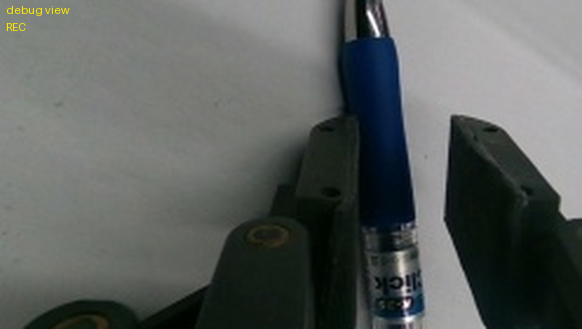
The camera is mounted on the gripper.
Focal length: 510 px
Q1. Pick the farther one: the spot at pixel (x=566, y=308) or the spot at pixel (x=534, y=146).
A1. The spot at pixel (x=534, y=146)

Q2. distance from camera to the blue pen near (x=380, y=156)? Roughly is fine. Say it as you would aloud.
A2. Nine centimetres

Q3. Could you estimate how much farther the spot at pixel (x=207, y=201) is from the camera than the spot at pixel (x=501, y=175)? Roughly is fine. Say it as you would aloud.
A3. Two centimetres

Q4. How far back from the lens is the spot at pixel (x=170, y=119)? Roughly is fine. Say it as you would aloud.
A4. Ten centimetres

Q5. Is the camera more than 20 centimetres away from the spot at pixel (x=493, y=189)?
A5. No

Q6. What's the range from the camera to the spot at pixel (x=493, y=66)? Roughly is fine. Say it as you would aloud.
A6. Thirteen centimetres

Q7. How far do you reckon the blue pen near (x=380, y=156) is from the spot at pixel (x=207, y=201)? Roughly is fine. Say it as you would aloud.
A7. Three centimetres

